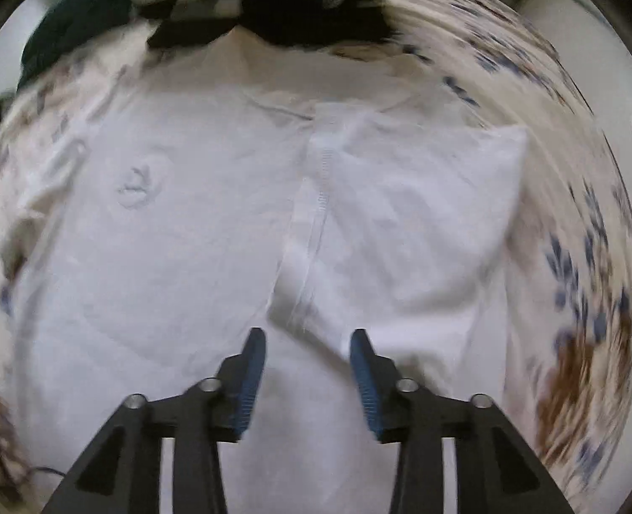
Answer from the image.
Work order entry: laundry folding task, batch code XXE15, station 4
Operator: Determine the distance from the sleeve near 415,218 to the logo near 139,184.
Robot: 6.4 inches
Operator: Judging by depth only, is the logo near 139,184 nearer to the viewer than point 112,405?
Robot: Nope
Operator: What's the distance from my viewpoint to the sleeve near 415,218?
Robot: 4.9 inches
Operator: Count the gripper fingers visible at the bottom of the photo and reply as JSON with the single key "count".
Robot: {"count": 2}
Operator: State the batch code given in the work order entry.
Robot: The batch code is XXE15.
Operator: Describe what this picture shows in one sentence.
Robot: A white garment with a part folded over on its right side lies on a cream fabric with a blue and brown floral pattern, with two dark gripper fingers reaching in from the bottom.
